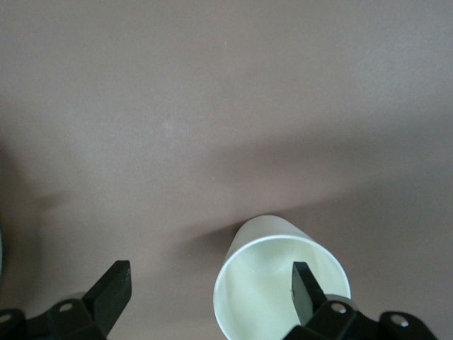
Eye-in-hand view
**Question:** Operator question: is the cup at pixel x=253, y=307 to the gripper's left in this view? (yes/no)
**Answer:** no

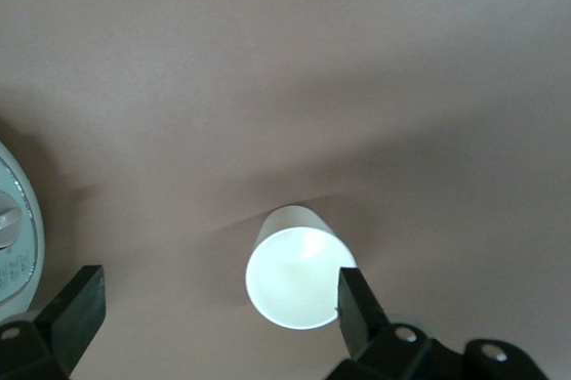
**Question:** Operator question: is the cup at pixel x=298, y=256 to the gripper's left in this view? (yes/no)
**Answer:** no

